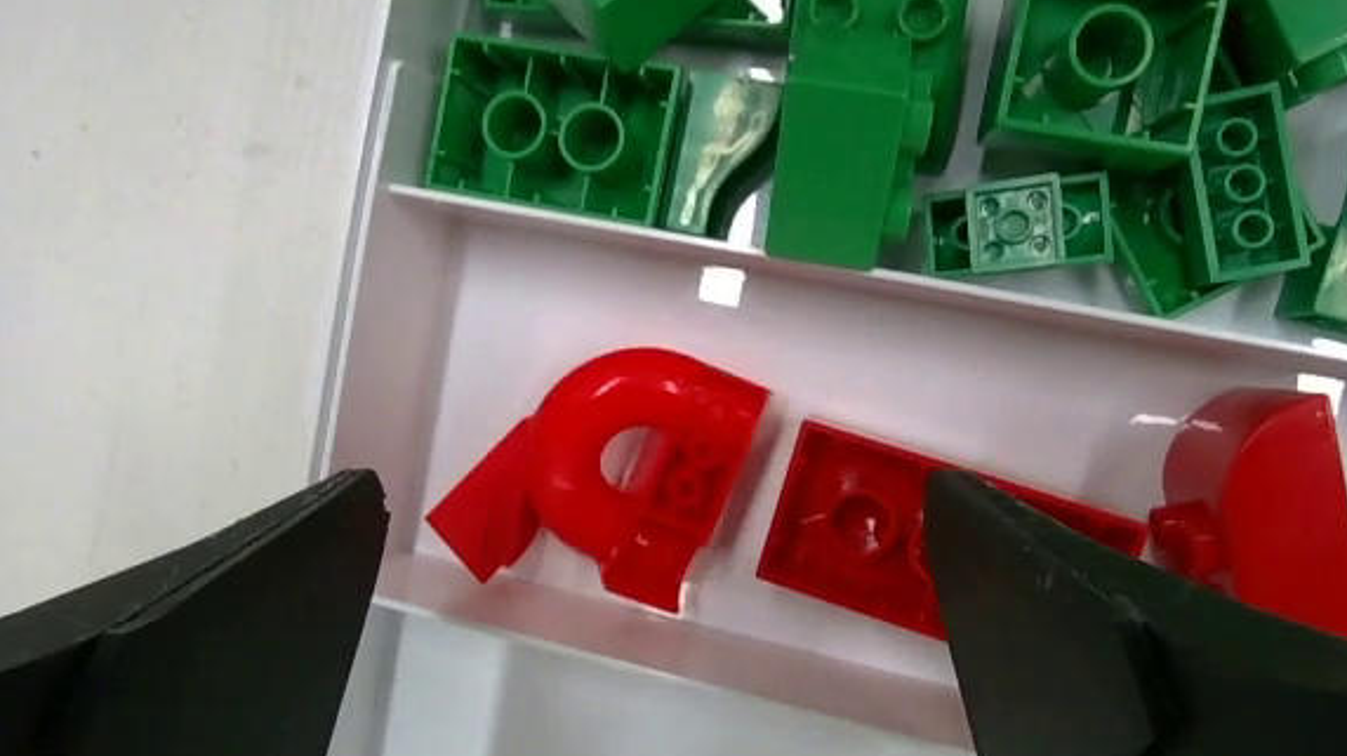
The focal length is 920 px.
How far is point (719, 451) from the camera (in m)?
0.178
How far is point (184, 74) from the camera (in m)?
0.232
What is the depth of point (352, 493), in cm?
14.1
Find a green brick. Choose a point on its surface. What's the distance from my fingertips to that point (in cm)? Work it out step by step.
Where the fingertips would meet: pixel (646, 490), depth ≈ 14.9 cm
Green brick: pixel (1107, 41), depth ≈ 15.1 cm
Forward = object depth - fingertip depth = 15.1 - 14.9 = 0.2 cm
Right of the fingertips ≈ 7.6 cm
Down from the fingertips ≈ -7.4 cm
Straight-line distance = sqrt(forward^2 + right^2 + down^2) = sqrt(0.2^2 + 7.6^2 + (-7.4)^2) = 10.6 cm
